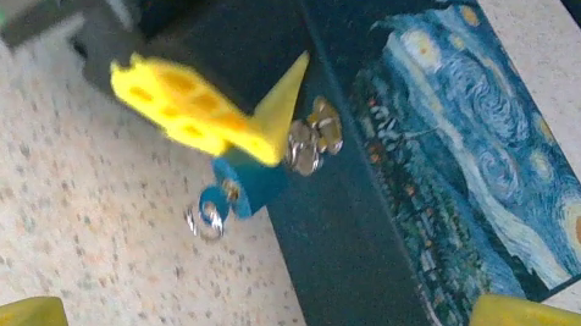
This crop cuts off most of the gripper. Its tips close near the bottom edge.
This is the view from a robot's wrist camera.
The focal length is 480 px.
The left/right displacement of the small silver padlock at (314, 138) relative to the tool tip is 19 mm to the right.
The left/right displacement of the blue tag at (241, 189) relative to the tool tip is 8 mm to the left.
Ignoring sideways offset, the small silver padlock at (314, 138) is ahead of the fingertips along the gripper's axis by 98 mm.
